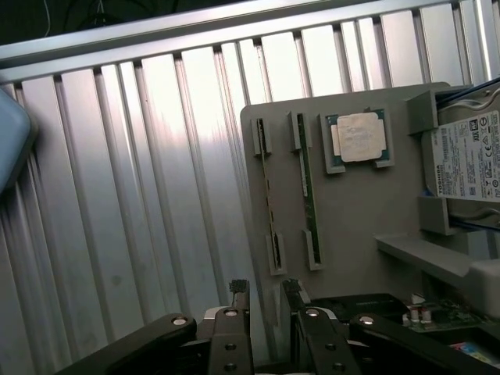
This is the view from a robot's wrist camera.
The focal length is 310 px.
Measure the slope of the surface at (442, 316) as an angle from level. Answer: 69 degrees
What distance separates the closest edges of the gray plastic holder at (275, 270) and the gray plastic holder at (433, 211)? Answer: 133 mm
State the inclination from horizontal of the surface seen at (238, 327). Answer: 89 degrees
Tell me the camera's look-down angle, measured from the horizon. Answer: 89 degrees
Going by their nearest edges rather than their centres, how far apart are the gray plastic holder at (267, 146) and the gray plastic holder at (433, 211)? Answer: 148 mm
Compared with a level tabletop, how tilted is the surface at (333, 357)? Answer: 87 degrees
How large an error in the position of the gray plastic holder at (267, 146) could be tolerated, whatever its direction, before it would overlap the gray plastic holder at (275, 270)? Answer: 72 mm
